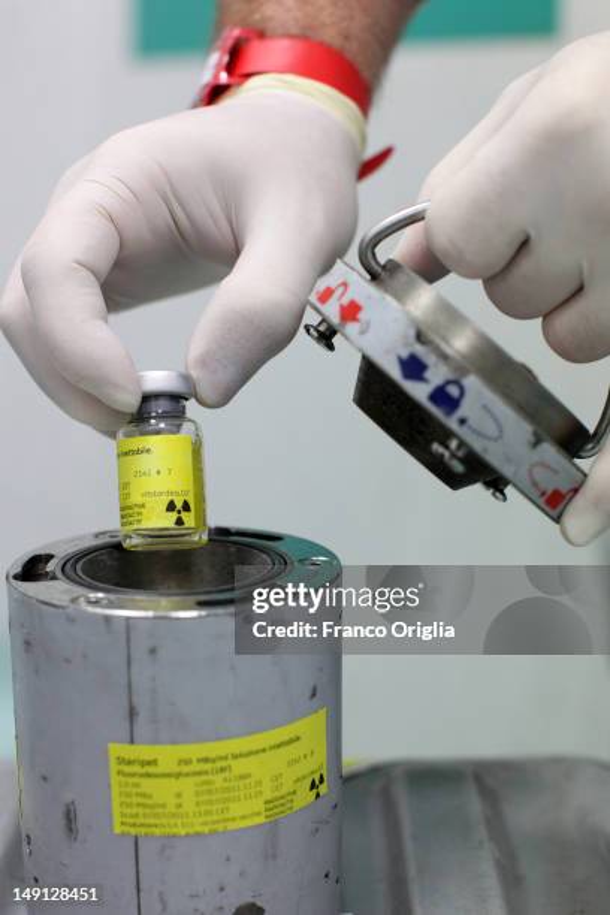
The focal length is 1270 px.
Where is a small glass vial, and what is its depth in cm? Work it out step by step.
Pixel: (162, 468)
Edge pixels: (162, 373), (162, 549)
Size in pixels = 549 − 373 = 176 px
Physical size ≈ 6.3 cm
Depth = focal length × physical size / size in pixels = 1270 × 6.3 / 176 = 45.5 cm
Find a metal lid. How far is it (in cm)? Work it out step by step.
Pixel: (166, 384)
Edge pixels: (139, 379), (193, 387)
Size in pixels = √((193 − 139)² + (387 − 379)²) = 55 px
Physical size ≈ 2.0 cm
Depth = focal length × physical size / size in pixels = 1270 × 2.0 / 55 = 46.2 cm
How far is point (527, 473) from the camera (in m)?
0.418
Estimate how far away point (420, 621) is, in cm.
55.1
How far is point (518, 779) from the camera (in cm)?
58.3
